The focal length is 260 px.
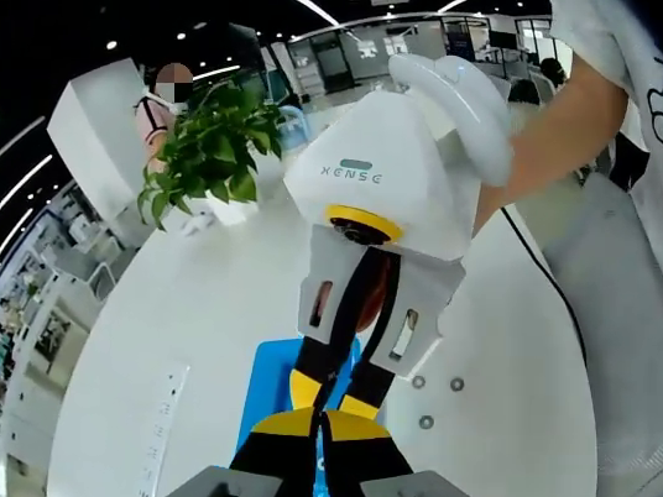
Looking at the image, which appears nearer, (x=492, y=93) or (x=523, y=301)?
(x=492, y=93)

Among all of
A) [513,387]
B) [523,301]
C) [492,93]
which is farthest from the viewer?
[523,301]

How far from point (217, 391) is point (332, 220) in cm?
34.9

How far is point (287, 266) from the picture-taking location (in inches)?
18.33

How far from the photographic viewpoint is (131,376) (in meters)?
0.383

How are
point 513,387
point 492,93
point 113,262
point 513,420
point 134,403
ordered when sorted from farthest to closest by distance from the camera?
point 113,262 → point 134,403 → point 513,387 → point 513,420 → point 492,93

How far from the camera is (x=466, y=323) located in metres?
0.286

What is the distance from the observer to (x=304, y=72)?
431.2 centimetres

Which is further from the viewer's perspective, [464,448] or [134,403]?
[134,403]

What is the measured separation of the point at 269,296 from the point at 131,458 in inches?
16.31

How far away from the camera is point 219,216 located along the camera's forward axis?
0.651 meters

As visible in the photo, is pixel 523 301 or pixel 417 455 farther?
pixel 523 301

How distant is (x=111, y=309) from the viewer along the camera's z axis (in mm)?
608

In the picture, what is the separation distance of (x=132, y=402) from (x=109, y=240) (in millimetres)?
2334

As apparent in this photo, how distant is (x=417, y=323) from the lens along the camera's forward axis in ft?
0.429

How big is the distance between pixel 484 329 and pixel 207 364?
1.348ft

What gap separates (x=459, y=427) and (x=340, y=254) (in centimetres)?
22.6

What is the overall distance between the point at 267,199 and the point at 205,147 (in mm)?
265

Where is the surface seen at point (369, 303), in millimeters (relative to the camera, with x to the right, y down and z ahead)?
(24, 35, 164)

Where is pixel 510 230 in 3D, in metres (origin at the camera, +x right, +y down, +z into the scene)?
(0.299, -0.039, 0.366)

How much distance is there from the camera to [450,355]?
0.865 ft

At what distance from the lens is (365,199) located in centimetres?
8.4

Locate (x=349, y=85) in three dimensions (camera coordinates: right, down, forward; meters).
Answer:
(0.386, -3.313, 4.556)
